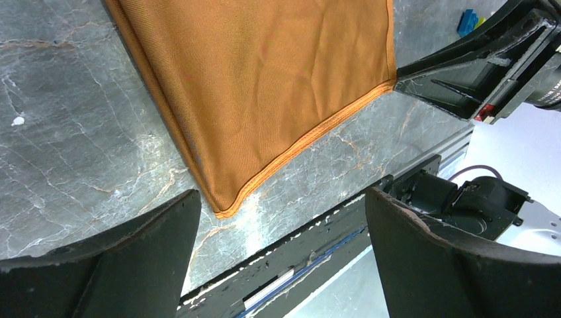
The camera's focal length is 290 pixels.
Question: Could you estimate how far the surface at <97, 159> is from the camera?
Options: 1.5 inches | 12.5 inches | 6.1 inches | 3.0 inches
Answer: 6.1 inches

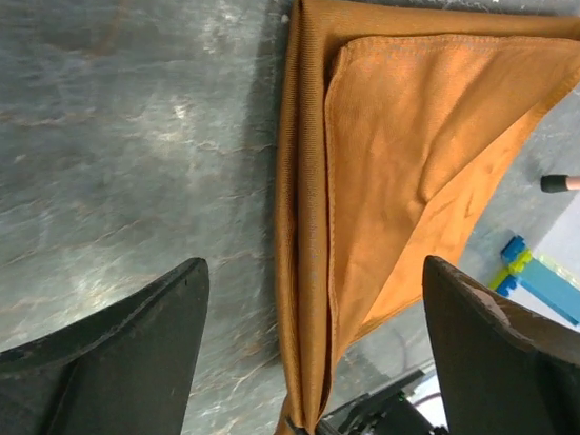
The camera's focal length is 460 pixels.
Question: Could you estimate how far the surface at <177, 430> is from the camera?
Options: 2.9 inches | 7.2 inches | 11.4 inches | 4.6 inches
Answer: 4.6 inches

